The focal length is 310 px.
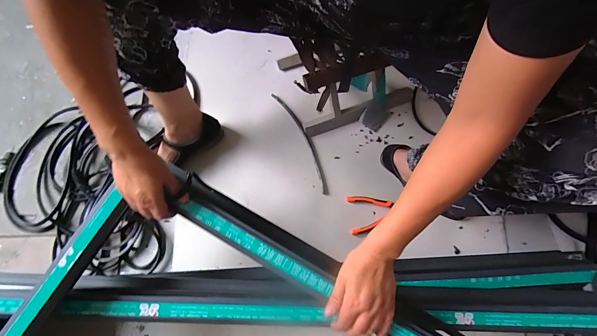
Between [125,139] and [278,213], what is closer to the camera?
[125,139]

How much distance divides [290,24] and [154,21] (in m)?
0.225

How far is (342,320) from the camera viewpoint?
441 millimetres

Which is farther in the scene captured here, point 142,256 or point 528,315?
point 142,256

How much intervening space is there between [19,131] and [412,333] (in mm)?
1041

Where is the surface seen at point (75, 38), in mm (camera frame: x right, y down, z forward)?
(-246, -143, 342)

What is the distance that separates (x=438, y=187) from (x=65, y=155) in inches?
35.05

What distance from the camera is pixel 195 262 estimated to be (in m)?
0.763

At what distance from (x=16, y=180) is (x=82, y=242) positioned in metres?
0.482

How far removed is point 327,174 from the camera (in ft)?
2.633

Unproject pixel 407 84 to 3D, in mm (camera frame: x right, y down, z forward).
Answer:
(308, -237, 852)

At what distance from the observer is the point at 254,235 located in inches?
20.09

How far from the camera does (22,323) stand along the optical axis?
48.4cm

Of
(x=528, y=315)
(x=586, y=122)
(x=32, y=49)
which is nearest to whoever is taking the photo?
(x=586, y=122)

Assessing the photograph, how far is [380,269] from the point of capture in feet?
1.437

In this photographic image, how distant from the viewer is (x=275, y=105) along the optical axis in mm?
842

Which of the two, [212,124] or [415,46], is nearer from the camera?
[415,46]

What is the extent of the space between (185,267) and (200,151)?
289mm

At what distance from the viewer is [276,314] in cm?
53.8

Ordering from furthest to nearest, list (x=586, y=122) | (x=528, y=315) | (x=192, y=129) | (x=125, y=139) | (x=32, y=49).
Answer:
1. (x=32, y=49)
2. (x=192, y=129)
3. (x=528, y=315)
4. (x=125, y=139)
5. (x=586, y=122)

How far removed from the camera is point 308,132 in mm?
814

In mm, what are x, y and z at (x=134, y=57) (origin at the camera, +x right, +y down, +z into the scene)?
(-279, -188, 527)
